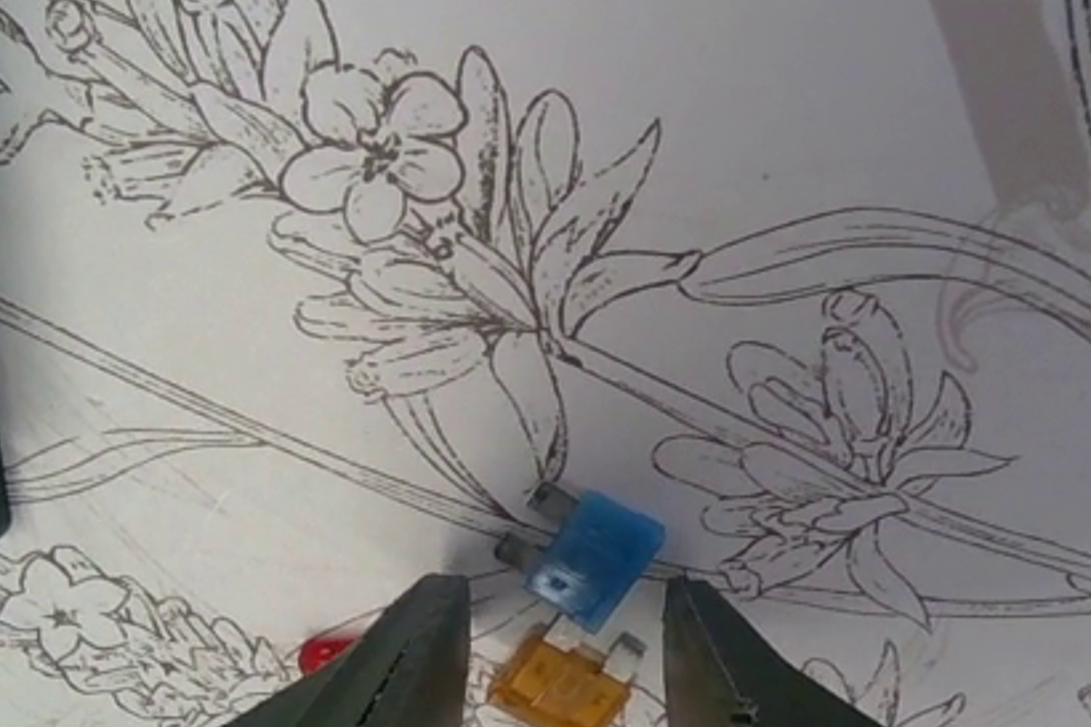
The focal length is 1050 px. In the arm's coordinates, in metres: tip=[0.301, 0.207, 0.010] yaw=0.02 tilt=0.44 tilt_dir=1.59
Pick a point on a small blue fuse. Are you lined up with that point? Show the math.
Small blue fuse: at (602, 549)
Spot straight below the gripper: (538, 601)
Error right in the image ≈ 0.009 m
Error up in the image ≈ 0.009 m
Image right, in the arm's axes = (cos(yaw), sin(yaw)) = (cos(0.02), sin(0.02)) = (1.000, 0.020)
Image up, in the arm's axes = (-sin(yaw), cos(yaw)) = (-0.020, 1.000)
Move = error right * image right + error up * image up = 0.009 * (1.000, 0.020) + 0.009 * (-0.020, 1.000) = (0.009, 0.009) m
Target = tip + move = (0.301, 0.207) + (0.009, 0.009) = (0.310, 0.216) m
Length of the move = sqrt(0.009^2 + 0.009^2) = 0.013 m
Lined up (within 0.02 m)? 0.013 < 0.02, so yes
